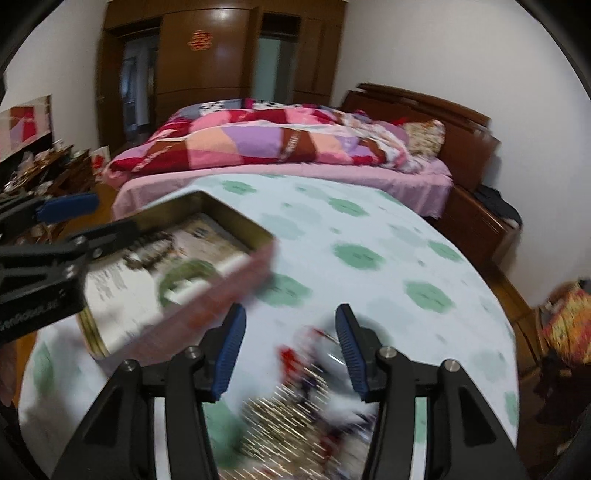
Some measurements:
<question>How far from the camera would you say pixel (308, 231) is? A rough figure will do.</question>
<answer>32 centimeters</answer>
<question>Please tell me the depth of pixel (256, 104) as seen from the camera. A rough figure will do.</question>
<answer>182 centimeters</answer>
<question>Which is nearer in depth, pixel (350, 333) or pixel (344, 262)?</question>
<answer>pixel (350, 333)</answer>
